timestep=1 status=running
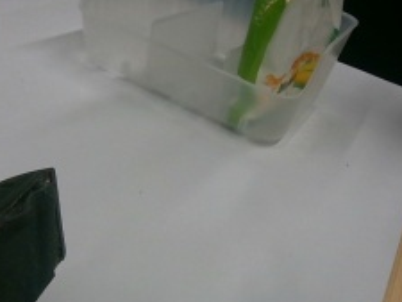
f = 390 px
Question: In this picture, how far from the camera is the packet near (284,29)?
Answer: about 12.3 inches

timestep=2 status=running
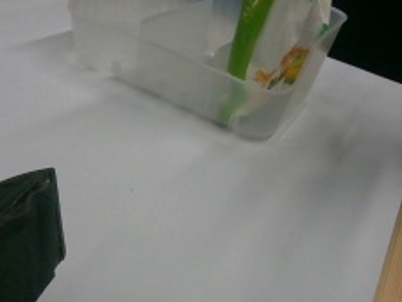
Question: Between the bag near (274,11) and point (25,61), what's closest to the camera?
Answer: the bag near (274,11)

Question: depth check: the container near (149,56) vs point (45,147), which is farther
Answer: the container near (149,56)

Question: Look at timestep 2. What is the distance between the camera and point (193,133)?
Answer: about 12.9 inches

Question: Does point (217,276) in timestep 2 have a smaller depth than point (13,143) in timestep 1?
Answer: yes

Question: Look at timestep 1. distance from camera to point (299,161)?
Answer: about 12.7 inches

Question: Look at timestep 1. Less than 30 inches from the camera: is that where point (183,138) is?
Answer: yes

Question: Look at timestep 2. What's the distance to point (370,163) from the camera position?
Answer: about 13.2 inches

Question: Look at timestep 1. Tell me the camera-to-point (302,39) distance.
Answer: about 12.4 inches

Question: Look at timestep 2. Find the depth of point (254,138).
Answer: about 13.2 inches

